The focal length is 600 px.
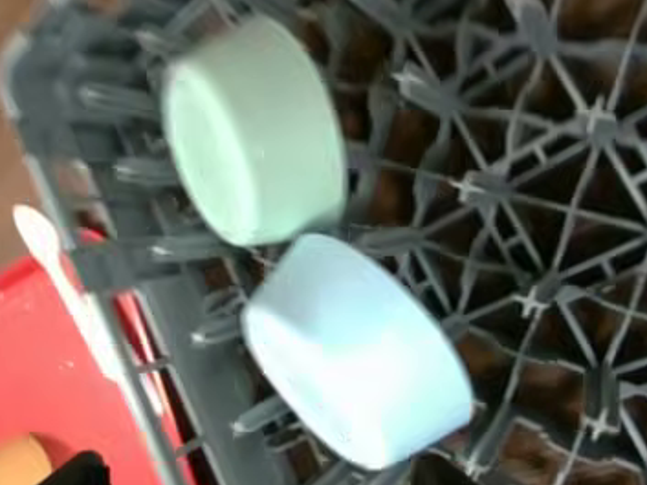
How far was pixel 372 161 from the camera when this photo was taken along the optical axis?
0.35 meters

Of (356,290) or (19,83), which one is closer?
(356,290)

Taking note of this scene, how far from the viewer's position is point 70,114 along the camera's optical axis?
0.38 metres

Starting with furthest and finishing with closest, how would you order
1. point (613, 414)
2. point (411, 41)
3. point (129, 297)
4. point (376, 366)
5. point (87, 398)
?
point (87, 398), point (129, 297), point (411, 41), point (613, 414), point (376, 366)

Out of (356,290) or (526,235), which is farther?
(526,235)

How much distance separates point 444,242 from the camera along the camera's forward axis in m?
0.34

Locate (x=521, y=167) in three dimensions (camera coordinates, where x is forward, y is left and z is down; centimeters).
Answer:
(31.4, -9.9, -3.8)

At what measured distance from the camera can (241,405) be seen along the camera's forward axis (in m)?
0.39

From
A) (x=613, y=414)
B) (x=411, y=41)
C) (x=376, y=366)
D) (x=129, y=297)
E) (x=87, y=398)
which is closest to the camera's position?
(x=376, y=366)

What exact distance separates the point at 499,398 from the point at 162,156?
0.26 meters

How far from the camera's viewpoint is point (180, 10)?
0.39 m

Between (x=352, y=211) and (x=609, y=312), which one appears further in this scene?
(x=352, y=211)

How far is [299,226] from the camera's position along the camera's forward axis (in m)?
0.29

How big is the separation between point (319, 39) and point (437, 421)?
0.750 ft

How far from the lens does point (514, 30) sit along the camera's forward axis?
315 millimetres

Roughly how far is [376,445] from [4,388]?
1.390 ft

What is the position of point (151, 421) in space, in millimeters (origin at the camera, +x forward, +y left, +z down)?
(331, 99, 104)

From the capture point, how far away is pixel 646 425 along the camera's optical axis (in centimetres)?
30.0

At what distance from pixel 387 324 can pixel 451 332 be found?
0.10m

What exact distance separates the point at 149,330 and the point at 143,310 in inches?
0.53

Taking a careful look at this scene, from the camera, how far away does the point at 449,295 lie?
13.21 inches

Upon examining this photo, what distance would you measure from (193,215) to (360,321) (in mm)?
186

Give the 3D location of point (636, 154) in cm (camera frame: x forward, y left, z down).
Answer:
(29.2, -14.4, -4.0)
